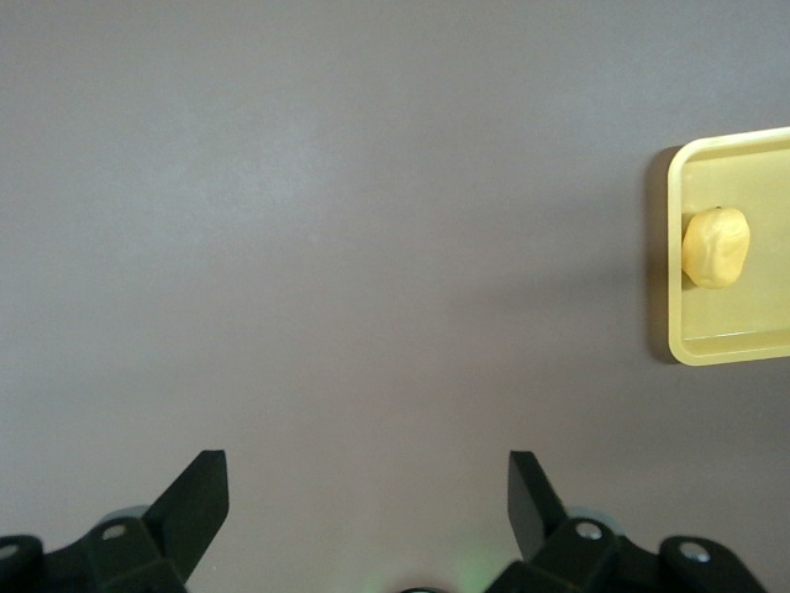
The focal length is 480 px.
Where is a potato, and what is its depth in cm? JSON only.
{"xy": [715, 246], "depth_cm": 51.1}
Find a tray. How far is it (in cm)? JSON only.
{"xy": [741, 349], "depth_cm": 56.4}
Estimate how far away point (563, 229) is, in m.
0.56
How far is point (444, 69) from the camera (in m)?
0.53
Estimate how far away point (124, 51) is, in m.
0.55
